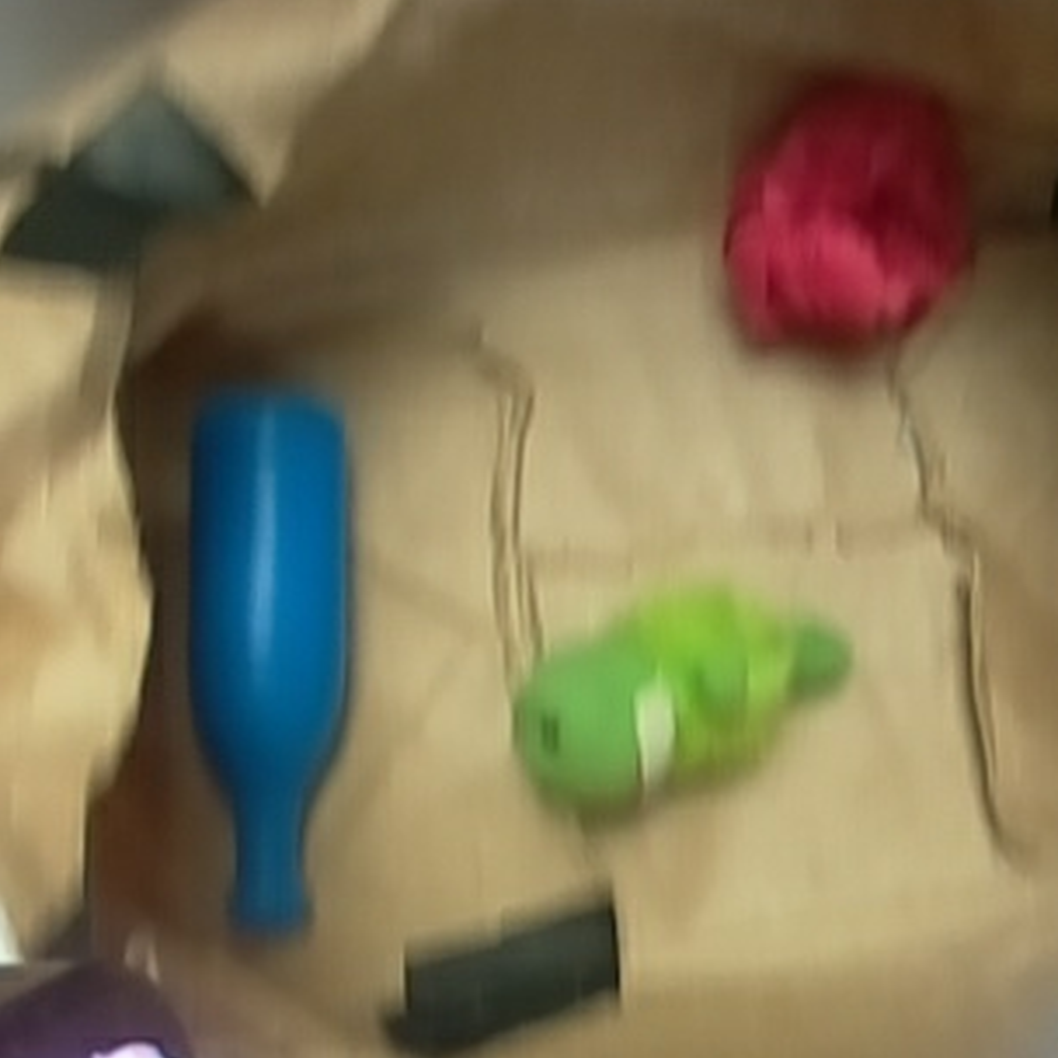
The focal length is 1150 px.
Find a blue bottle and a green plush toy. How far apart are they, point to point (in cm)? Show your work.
Blue bottle: at (266, 447), depth ≈ 24.3 cm
Green plush toy: at (669, 697), depth ≈ 23.4 cm
Difference in the image plane ≈ 10.0 cm
Depth difference = 24.3 - 23.4 = 0.9 cm
Distance = sqrt(difference in the image plane^2 + depth difference^2) = sqrt(10.0^2 + 0.9^2) = 10.0 cm
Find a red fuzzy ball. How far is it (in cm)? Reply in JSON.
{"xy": [847, 227], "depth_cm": 24.7}
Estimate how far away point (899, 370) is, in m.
0.281
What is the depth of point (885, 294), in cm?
24.8
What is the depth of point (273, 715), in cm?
24.1
